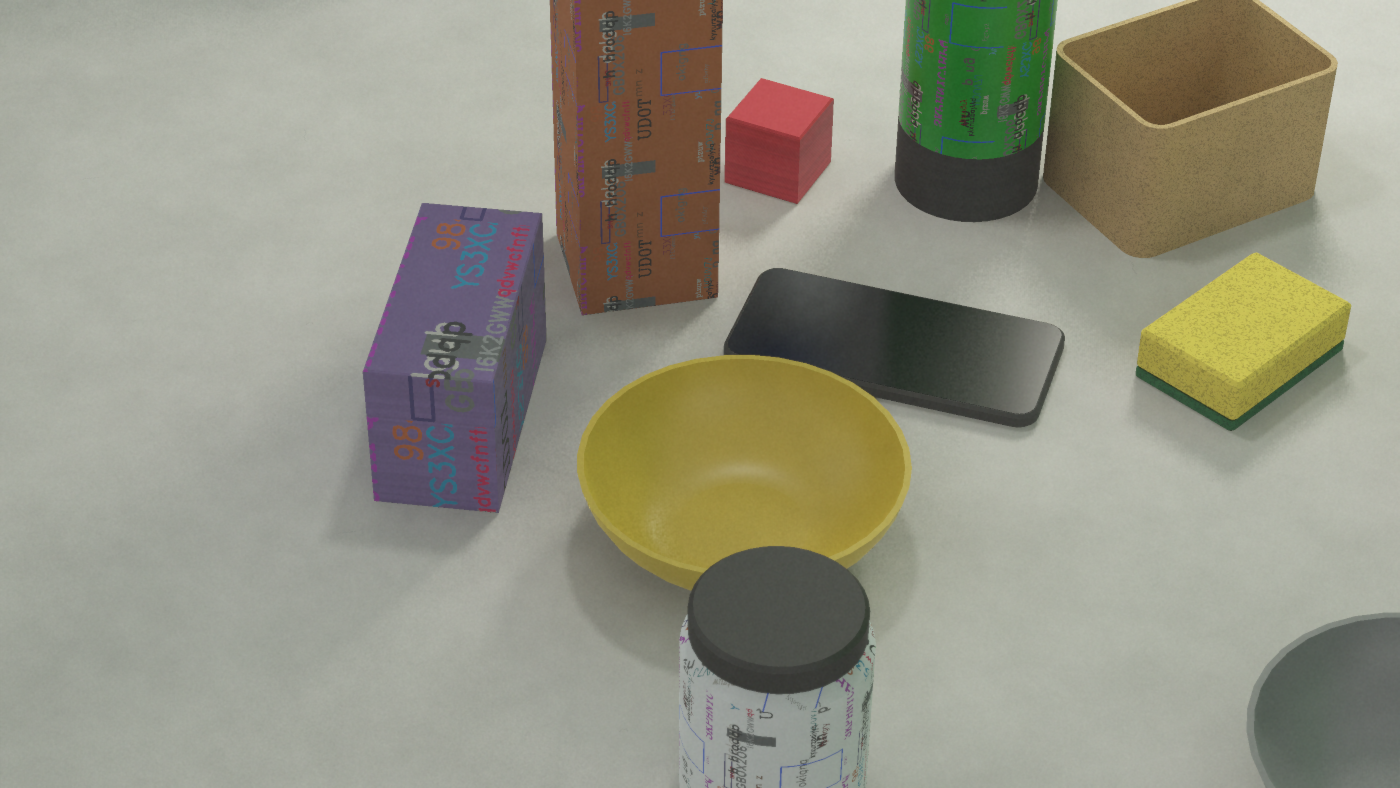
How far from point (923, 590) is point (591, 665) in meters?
0.15

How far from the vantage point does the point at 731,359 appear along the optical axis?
4.309 feet

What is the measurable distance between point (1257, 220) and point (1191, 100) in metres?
0.09

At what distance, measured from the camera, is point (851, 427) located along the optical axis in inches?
51.24

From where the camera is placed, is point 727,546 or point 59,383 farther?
point 59,383

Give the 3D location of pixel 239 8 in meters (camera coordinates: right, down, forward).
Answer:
(-0.264, -0.221, 1.621)

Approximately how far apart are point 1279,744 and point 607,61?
1.431 feet

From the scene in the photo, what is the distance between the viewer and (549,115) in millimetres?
1541

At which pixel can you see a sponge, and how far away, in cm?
(1242, 340), 135.1 cm

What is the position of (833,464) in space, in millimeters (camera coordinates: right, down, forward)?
(61, 32, 1304)

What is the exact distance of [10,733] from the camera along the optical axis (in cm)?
118.9

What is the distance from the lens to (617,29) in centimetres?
130.4

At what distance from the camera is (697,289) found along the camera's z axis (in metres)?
1.41

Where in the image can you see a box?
(456,358)

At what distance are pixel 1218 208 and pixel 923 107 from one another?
161 mm

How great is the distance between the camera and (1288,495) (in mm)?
1311

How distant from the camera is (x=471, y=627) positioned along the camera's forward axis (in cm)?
124.0

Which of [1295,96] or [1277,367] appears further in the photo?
[1295,96]
